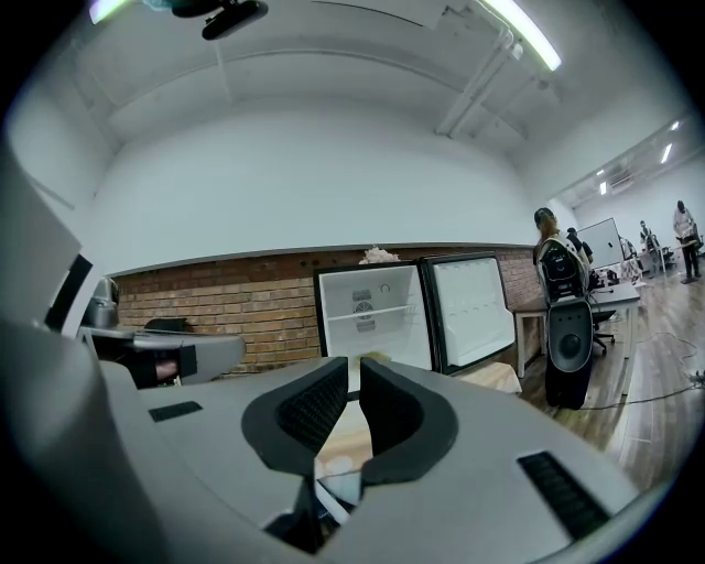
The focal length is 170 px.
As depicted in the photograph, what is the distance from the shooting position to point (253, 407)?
1.82 inches

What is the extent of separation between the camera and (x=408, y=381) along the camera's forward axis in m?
0.071

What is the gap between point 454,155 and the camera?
1391 millimetres

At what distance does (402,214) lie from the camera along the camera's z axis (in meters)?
1.091

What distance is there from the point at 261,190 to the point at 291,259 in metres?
0.497

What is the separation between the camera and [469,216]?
1.252 m

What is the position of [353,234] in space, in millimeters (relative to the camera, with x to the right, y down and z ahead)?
(-1, -264, 986)

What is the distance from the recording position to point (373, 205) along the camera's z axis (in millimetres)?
1055

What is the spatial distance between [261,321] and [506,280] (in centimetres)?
221.9

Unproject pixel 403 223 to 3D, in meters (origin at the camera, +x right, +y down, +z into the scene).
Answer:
(0.344, -0.373, 1.079)

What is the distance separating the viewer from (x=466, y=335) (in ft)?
1.893

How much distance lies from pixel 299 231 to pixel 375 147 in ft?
3.253

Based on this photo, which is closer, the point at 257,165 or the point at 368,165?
the point at 257,165

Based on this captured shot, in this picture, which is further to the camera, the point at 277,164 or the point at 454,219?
the point at 454,219

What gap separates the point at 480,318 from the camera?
59.9 centimetres

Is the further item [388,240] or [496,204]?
[496,204]

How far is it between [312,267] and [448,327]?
0.824 meters
